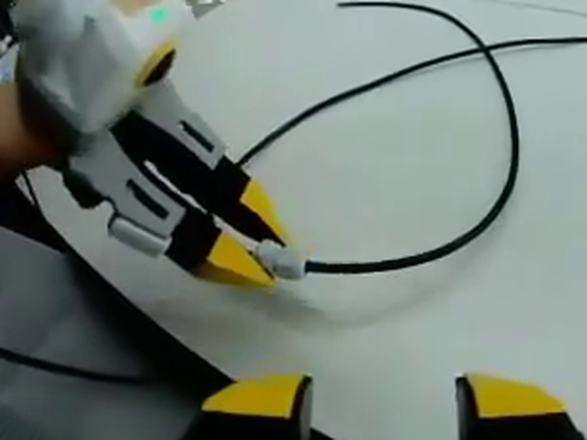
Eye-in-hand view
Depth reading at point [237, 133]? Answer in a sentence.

From where the picture was taken, point [237, 133] is about 16.9in away.

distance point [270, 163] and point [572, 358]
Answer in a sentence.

From point [270, 163] to point [572, 358] it is 11.5in.

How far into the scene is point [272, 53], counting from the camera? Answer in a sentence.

In this image, the depth of point [272, 53] is roughly 21.2in.

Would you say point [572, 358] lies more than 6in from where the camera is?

yep

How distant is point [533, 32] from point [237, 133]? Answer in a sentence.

Point [237, 133] and point [533, 32] sit about 14.6in from each other.

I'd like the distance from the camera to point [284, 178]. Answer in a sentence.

The camera depth at point [284, 178] is 14.2in.

